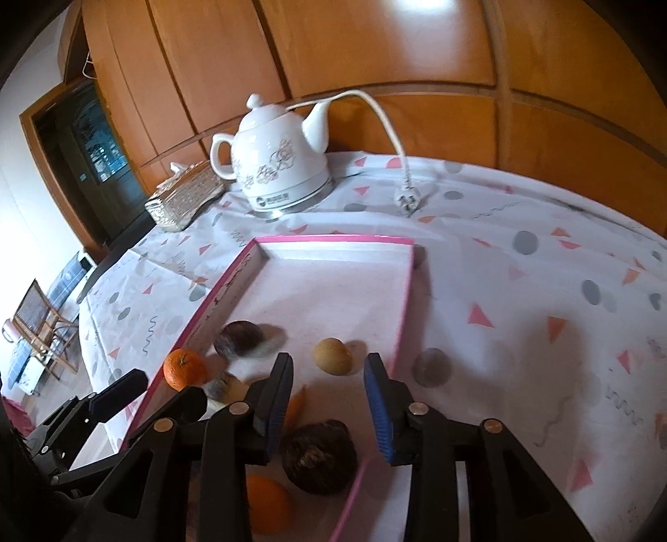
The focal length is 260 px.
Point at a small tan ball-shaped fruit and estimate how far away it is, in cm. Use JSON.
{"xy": [332, 356], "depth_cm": 17.4}
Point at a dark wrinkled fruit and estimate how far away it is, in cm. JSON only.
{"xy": [318, 454], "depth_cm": 11.9}
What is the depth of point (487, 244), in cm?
22.7
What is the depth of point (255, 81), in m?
0.385
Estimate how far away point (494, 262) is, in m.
0.214
